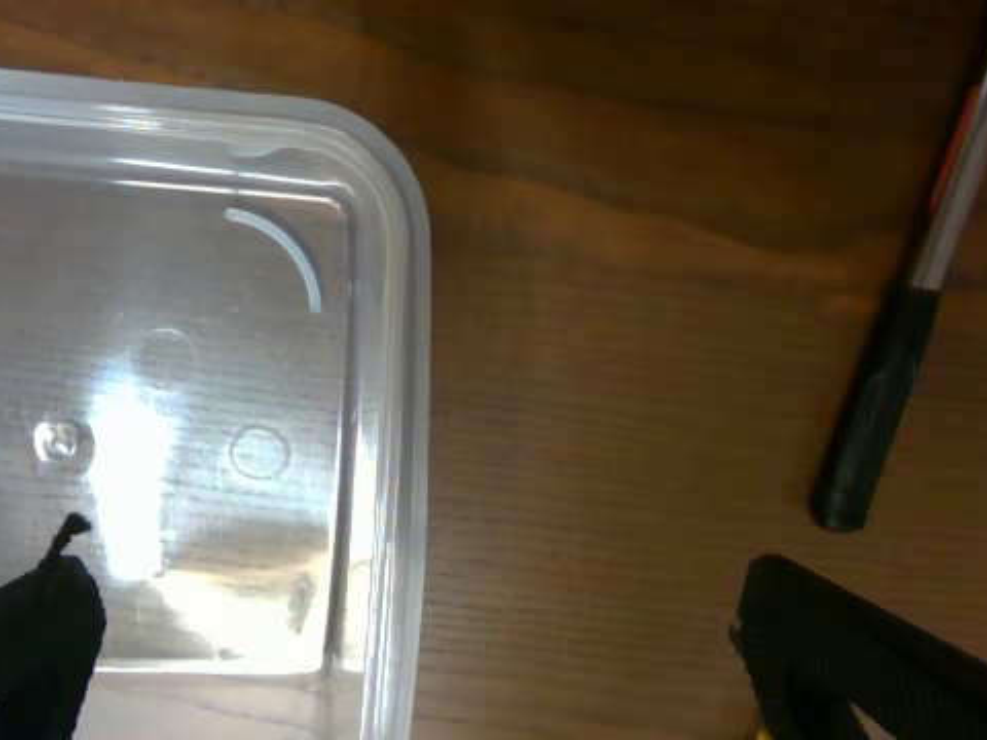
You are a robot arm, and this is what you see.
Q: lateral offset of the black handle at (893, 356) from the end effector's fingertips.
right: 15.0 cm
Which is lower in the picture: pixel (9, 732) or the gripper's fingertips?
pixel (9, 732)
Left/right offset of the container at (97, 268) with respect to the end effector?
left: 9.2 cm
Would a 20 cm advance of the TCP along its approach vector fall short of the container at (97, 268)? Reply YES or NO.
NO
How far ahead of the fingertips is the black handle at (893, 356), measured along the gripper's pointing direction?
11.9 cm
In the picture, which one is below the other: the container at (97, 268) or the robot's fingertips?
the robot's fingertips
